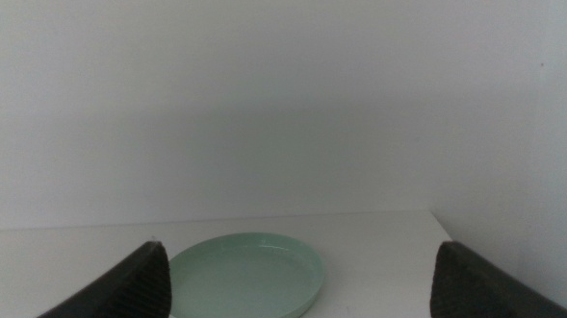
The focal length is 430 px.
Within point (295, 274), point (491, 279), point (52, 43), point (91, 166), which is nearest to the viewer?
point (491, 279)

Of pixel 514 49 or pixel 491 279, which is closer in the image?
pixel 491 279

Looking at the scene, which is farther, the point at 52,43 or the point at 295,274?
the point at 52,43

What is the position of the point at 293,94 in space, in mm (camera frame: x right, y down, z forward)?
(13, -90, 606)

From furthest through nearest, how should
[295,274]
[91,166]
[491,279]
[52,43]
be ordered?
[91,166] > [52,43] > [295,274] > [491,279]

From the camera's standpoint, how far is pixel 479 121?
0.626 metres

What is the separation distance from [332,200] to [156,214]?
26.8 cm

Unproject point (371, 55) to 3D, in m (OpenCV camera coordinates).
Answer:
(0.118, -0.141, 0.594)

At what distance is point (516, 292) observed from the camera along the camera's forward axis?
0.292 ft

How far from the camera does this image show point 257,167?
63.9 centimetres

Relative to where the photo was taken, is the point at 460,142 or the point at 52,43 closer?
the point at 52,43

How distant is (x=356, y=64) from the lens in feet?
1.960

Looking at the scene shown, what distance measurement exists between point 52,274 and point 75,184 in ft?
0.510

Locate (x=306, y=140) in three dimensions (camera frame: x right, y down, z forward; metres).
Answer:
(0.033, -0.026, 0.628)

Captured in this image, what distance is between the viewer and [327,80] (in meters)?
0.602

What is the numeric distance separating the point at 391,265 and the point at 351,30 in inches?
12.09

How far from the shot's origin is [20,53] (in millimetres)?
579

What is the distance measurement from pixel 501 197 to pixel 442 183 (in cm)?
9.3

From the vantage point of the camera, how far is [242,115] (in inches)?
24.15

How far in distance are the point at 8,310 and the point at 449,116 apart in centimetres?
59.3

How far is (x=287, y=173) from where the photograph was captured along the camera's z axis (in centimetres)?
64.3

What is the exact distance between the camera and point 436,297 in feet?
0.382

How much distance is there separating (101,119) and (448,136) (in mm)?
493
